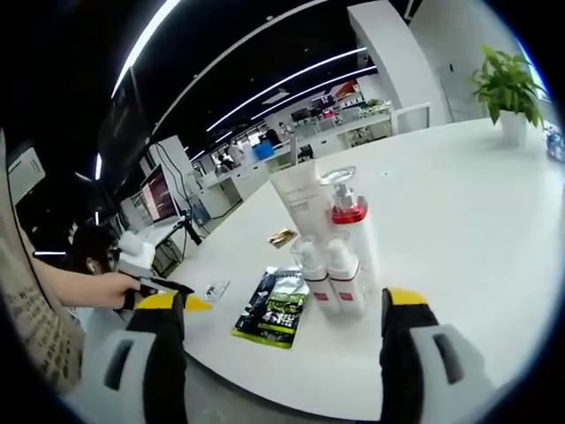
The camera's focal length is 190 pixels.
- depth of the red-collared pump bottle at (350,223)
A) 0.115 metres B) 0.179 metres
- B
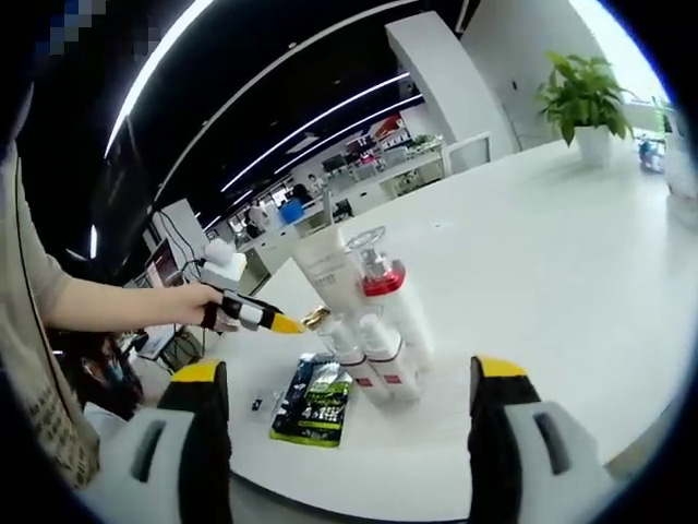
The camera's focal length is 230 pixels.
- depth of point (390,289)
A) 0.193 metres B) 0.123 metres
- A
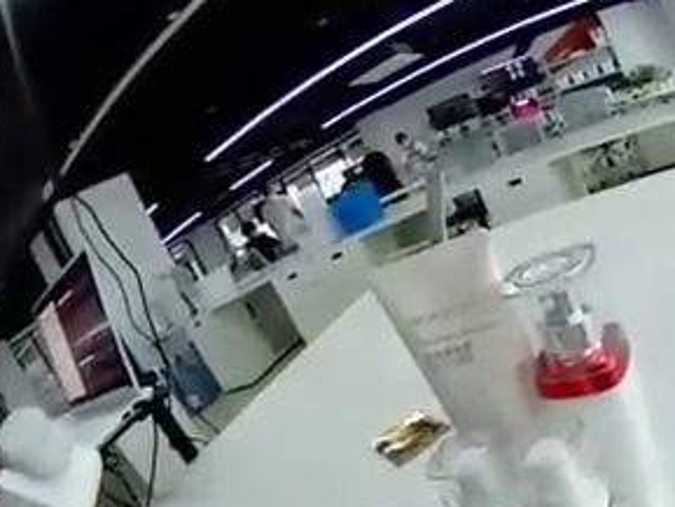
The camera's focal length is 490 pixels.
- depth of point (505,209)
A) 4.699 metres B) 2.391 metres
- B
